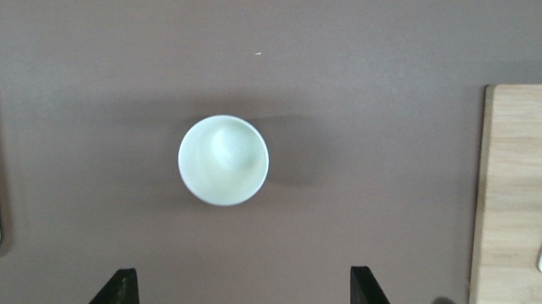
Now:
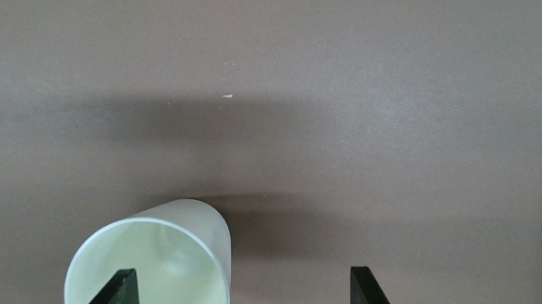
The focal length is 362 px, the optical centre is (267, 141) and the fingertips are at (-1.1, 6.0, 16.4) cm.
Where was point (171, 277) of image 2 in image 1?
[222, 171]
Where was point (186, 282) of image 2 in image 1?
[233, 172]
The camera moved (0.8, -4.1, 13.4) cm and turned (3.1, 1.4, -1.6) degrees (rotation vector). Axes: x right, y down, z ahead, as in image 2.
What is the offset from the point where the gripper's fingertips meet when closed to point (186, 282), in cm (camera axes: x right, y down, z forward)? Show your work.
Same point in image 1: (233, 172)
Lens distortion: small
Without the rotation = (233, 172) rotated by (-3.1, -1.4, 1.6) degrees = (223, 191)
Disparity in y = 191 - 282 = -91 px
Pixels from centre = 191 - 141 = 50 px
Depth = (focal length * move down - pixels from centre * move ahead) / disparity = (362 * (-4.1) - 50 * 13.4) / (-91) = (-1484.2 - 670) / (-91) = -2154.2 / (-91) = 23.7 cm
Right of the camera = (x - centre x) * depth / focal length = (186 - 267) * 23.7 / 362 = -5.3 cm
Down from the camera = (y - centre y) * depth / focal length = (282 - 141) * 23.7 / 362 = 9.2 cm
From the fingertips = (right, down, depth) - fingertips = (-5.3, 9.2, 23.7) - (-1.1, 6.0, 16.4) = (-4.2, 3.2, 7.3) cm
Between the fingers? no
